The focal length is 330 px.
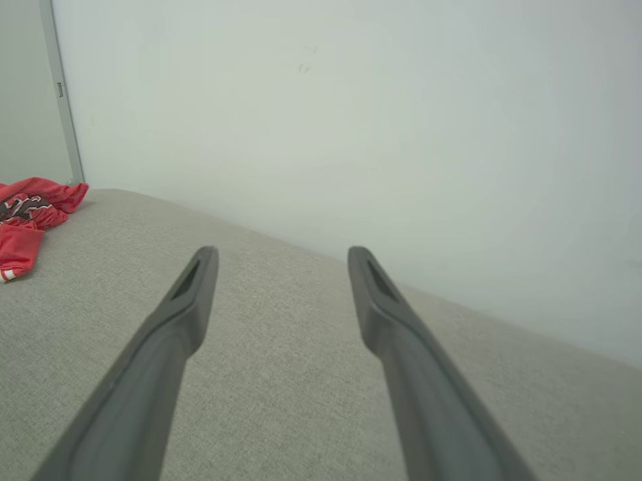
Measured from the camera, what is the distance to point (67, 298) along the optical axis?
320 mm

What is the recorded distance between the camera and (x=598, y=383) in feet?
1.201

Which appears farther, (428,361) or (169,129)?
(169,129)

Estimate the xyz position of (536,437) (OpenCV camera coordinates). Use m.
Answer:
(0.178, 0.163, 0.287)

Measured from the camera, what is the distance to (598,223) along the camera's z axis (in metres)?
0.498

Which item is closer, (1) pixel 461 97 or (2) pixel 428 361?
(2) pixel 428 361

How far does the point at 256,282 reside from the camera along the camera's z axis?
1.320 feet

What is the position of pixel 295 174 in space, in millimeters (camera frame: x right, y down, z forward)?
(-50, -130, 641)

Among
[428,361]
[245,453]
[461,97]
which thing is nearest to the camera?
[428,361]

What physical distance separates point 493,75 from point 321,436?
1.640ft

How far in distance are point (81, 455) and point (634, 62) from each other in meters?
0.617

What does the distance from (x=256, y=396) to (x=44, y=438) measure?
158mm

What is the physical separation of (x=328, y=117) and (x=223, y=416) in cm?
49.1

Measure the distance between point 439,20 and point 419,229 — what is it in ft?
1.033

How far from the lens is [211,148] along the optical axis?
695 mm

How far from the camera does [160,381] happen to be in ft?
0.213

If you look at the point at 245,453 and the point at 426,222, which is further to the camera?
the point at 426,222

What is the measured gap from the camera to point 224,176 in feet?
2.322

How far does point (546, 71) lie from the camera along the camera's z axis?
0.454 metres

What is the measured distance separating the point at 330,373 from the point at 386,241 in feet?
1.189

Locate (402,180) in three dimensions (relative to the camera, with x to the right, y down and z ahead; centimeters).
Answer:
(13.5, -10.2, 57.3)

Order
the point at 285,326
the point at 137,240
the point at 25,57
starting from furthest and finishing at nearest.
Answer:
the point at 25,57
the point at 137,240
the point at 285,326

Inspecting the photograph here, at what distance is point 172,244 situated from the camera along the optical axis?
450mm
